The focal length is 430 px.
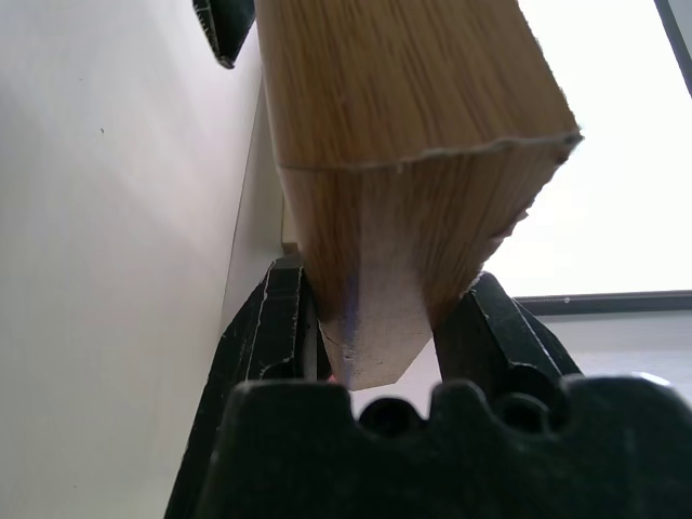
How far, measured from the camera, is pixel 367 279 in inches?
2.52

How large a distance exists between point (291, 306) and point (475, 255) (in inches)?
1.22

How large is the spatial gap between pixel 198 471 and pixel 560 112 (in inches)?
2.81

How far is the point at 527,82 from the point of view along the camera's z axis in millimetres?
55

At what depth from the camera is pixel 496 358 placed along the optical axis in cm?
6.5

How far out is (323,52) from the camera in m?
0.056

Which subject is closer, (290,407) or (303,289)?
(290,407)

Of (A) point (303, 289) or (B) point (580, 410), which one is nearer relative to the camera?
(B) point (580, 410)

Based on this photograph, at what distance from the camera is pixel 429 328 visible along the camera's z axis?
8.9cm

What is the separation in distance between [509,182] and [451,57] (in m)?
0.018

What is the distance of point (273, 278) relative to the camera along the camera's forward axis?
0.263ft

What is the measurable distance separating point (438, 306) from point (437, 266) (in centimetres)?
1.6

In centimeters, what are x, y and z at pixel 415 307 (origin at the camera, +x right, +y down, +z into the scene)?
(1.3, 0.9, 7.6)

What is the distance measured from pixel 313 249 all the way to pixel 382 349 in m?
0.047

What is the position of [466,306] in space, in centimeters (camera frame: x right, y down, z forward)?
(2.3, 0.9, 7.7)

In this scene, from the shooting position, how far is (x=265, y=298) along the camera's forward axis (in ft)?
0.246

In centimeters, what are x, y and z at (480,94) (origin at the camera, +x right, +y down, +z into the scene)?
(1.8, -2.1, 5.4)

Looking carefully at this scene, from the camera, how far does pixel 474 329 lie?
0.239 feet

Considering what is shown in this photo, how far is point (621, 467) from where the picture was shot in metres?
0.049
